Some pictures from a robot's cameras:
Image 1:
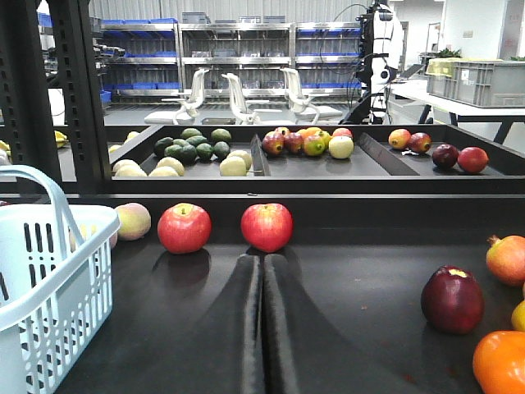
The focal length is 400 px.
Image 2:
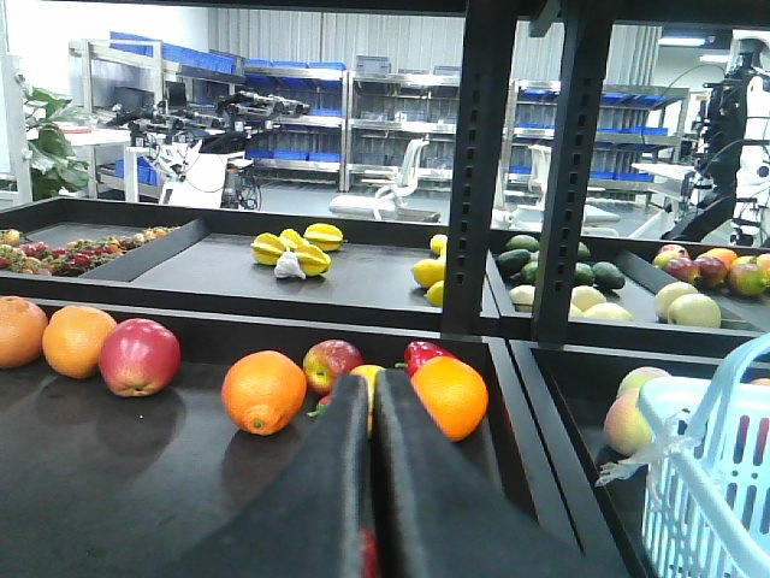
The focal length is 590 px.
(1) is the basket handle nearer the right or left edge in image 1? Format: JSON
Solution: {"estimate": "left"}
